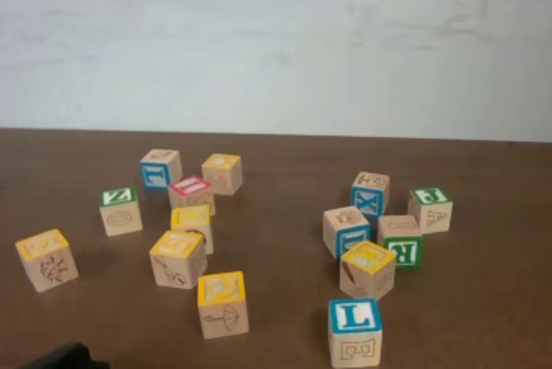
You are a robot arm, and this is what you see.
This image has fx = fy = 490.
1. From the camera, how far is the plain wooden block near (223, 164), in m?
0.498 m
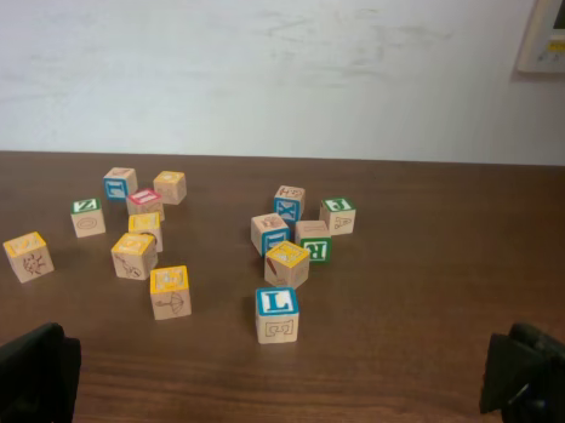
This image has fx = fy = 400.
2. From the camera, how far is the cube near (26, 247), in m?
0.370 m
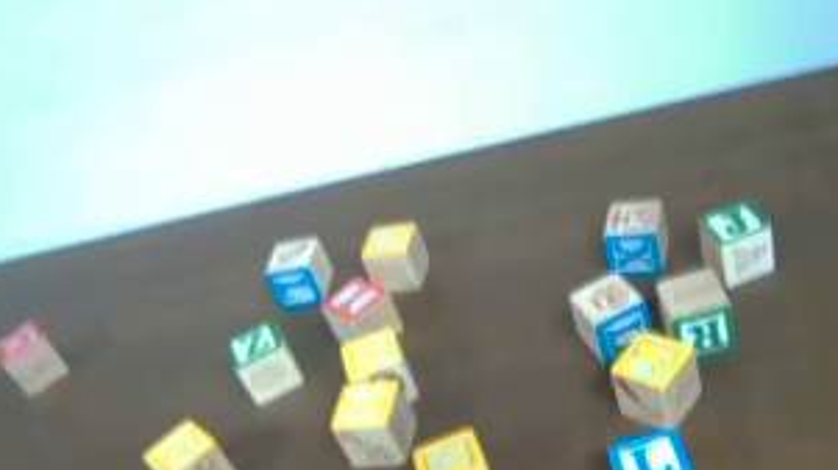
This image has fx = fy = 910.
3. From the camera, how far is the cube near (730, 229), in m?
0.497 m
